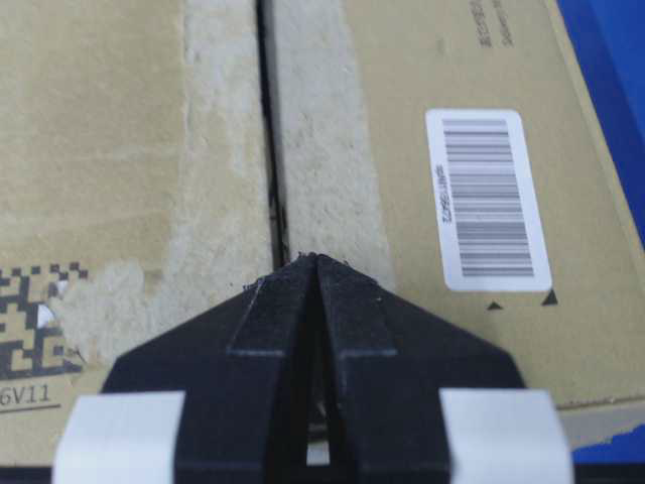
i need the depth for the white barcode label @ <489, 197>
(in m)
Roughly 0.172 m.
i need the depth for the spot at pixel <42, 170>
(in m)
Roughly 0.172 m.
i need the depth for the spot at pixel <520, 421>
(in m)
Roughly 0.079 m.
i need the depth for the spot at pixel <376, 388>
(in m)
Roughly 0.089 m.
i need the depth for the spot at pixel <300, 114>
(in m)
Roughly 0.181 m.
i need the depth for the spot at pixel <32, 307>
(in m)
Roughly 0.155 m.
